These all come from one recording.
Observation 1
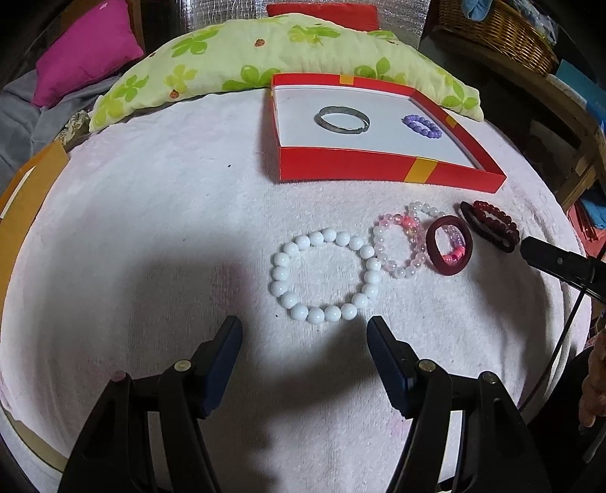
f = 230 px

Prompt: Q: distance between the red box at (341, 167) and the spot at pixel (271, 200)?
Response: 62 millimetres

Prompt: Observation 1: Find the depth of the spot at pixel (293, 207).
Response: 171 millimetres

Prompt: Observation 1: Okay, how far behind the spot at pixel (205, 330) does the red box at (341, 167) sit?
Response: 52 millimetres

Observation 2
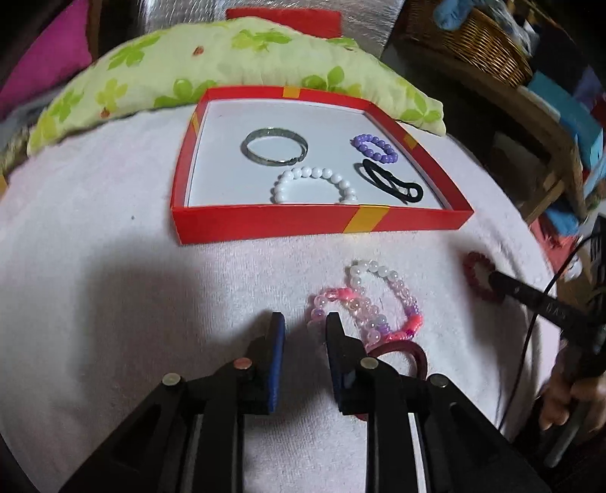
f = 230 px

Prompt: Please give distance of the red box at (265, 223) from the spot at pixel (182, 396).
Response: 105 millimetres

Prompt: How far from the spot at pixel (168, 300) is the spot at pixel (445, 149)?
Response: 535 millimetres

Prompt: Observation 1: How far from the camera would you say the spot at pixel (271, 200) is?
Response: 174 millimetres

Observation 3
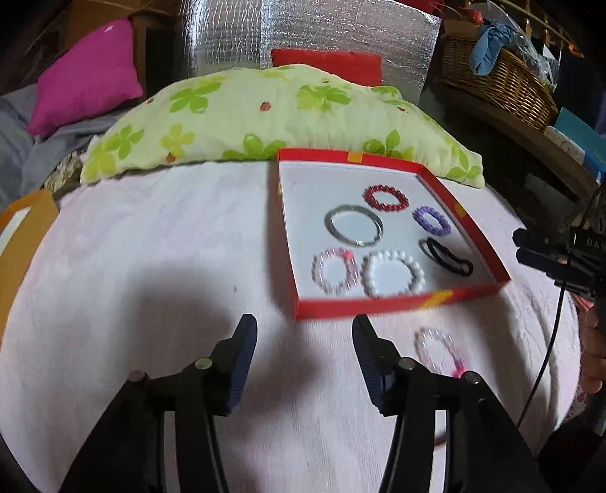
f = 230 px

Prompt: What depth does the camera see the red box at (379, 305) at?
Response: 172 millimetres

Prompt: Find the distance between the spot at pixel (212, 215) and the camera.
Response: 251 millimetres

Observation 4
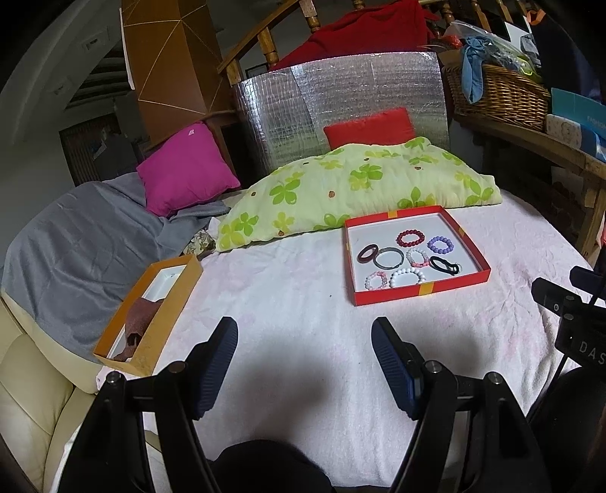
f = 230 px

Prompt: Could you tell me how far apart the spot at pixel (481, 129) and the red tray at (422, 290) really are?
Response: 850 millimetres

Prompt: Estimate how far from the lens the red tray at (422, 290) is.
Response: 355 millimetres

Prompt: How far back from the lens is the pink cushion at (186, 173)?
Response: 783 millimetres

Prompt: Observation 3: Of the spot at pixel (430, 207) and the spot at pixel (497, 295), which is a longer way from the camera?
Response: the spot at pixel (430, 207)

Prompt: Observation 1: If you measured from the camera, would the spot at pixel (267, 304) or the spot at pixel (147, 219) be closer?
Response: the spot at pixel (267, 304)

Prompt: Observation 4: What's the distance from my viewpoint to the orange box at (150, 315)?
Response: 448 millimetres

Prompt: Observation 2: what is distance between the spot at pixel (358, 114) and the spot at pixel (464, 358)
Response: 369 millimetres

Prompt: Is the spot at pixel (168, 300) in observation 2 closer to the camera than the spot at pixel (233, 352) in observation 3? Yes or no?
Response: no

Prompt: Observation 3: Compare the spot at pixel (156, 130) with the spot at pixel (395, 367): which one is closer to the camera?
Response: the spot at pixel (395, 367)

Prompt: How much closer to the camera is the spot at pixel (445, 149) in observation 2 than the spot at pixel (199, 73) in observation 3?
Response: 247 millimetres

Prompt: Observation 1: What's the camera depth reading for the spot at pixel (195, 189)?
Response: 178 millimetres

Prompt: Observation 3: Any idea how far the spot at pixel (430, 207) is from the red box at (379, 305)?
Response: 229 millimetres

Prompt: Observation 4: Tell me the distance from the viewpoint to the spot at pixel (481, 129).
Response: 633 millimetres

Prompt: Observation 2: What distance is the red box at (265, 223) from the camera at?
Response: 139 millimetres

